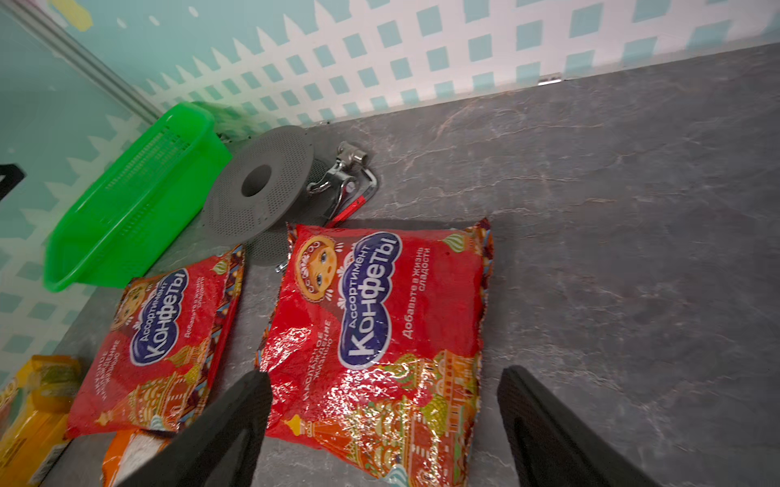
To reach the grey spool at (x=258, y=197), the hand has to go left.
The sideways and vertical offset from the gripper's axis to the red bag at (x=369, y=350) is 1.3 centimeters left and 9.1 centimeters down.
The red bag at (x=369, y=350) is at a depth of 22.5 centimeters.
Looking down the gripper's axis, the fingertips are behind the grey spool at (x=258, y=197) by 29.7 centimeters.
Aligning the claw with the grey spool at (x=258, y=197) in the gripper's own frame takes 17.7 centimeters left and 3.5 centimeters down.
